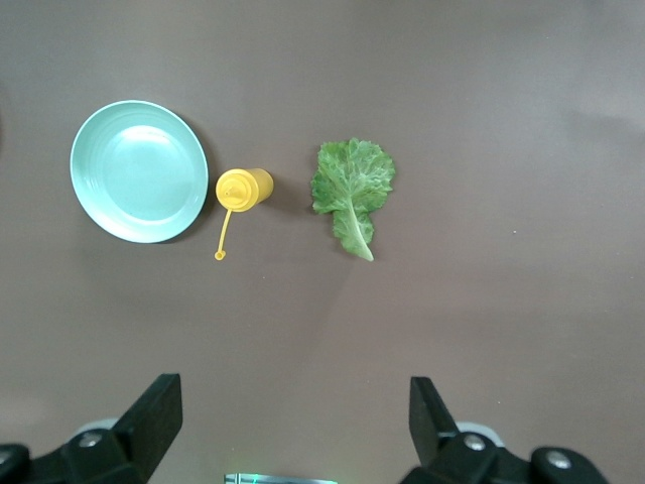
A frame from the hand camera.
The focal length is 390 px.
Camera distance of the surface at (207, 362)?
0.634 m
From the viewpoint of this shot, is the lettuce under 0.29 m away?
no
please estimate depth for the surface at (317, 190)
0.566 m
